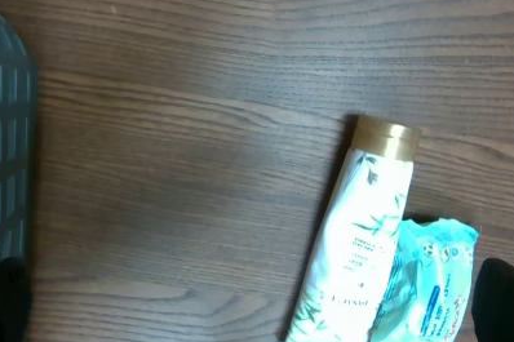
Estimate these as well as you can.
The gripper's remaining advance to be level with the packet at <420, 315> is 16.3 centimetres.
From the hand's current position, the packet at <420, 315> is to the right.
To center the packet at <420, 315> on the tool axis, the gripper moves 13.8 centimetres right and 20.2 centimetres down.
